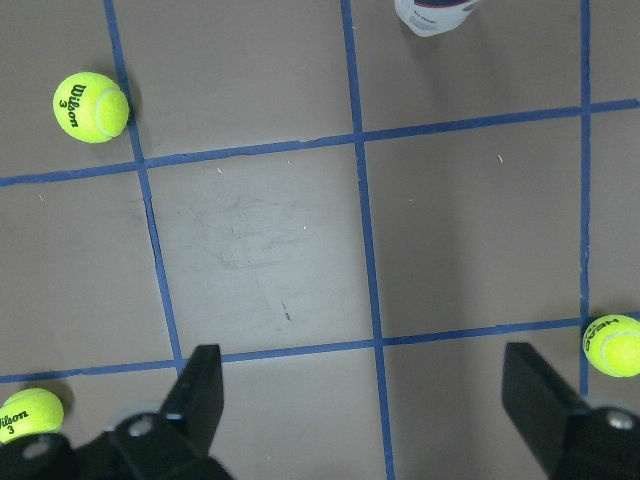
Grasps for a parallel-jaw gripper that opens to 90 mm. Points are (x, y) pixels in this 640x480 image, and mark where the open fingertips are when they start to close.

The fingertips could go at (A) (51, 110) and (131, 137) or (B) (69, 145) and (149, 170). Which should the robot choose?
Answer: A

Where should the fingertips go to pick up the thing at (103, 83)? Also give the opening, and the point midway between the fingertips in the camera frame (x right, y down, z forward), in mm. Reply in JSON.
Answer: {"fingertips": [[94, 62], [94, 152]], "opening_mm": 87, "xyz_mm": [-232, -129, 463]}

